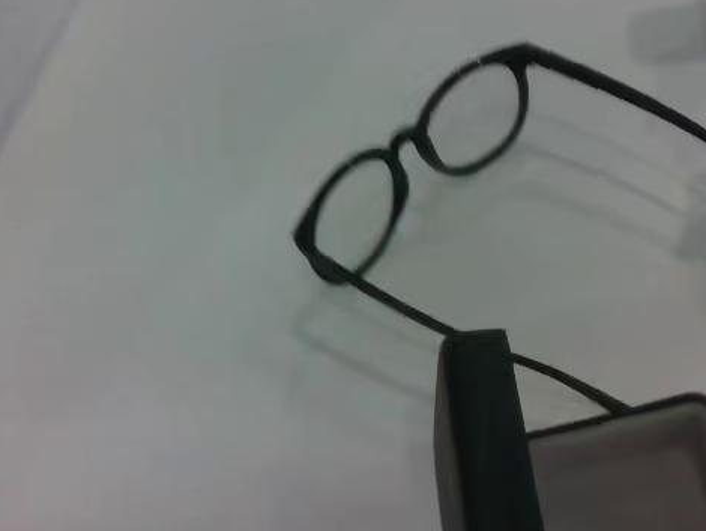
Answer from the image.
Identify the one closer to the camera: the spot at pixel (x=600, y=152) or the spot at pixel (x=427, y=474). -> The spot at pixel (x=427, y=474).
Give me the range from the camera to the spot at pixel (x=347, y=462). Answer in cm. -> 35.9 centimetres.
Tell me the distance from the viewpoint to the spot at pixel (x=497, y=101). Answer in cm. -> 48.2 centimetres.
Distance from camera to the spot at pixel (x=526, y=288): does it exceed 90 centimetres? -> No.
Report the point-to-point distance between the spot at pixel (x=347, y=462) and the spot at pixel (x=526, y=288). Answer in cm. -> 10.6 centimetres.
